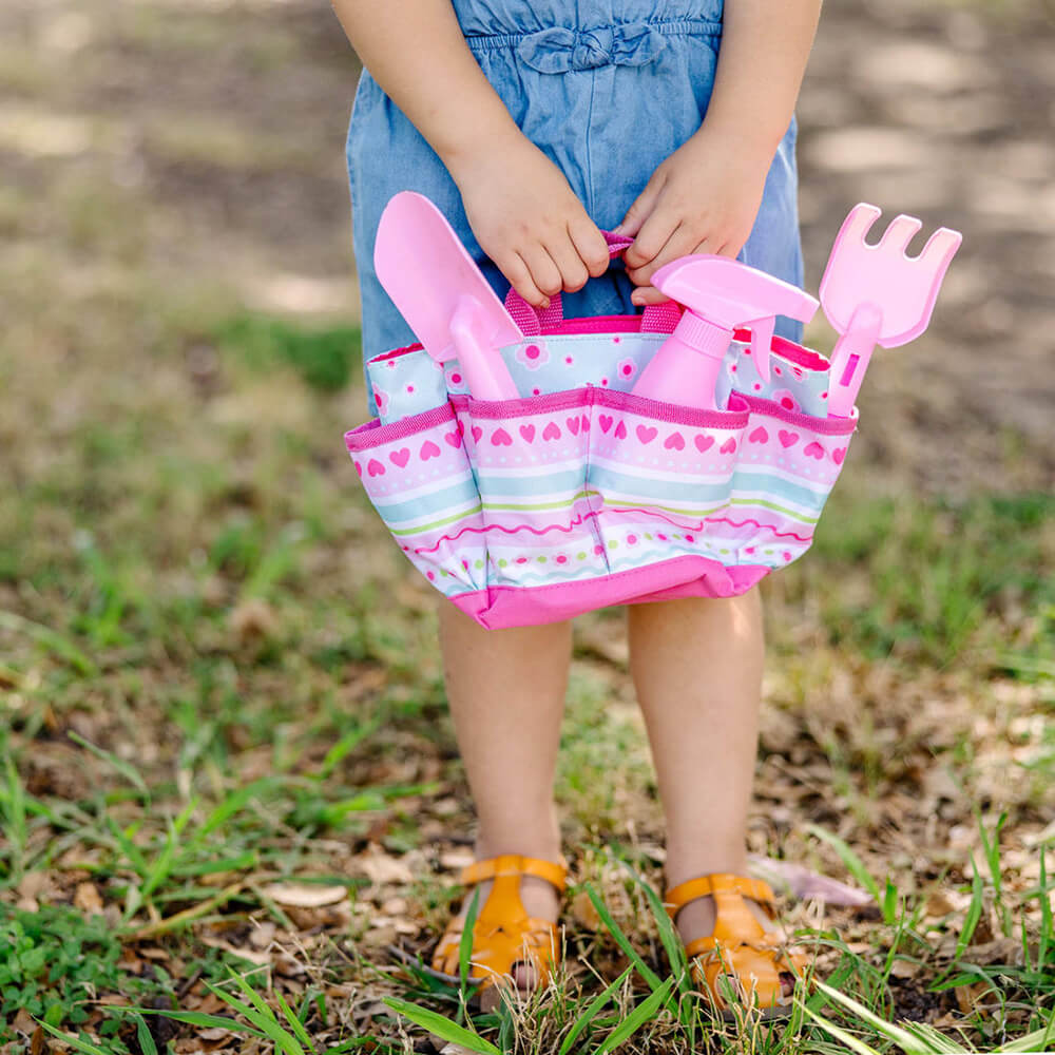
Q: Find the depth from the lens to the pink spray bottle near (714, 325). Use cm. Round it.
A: 95 centimetres
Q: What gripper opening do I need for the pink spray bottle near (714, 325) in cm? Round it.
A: 8 centimetres
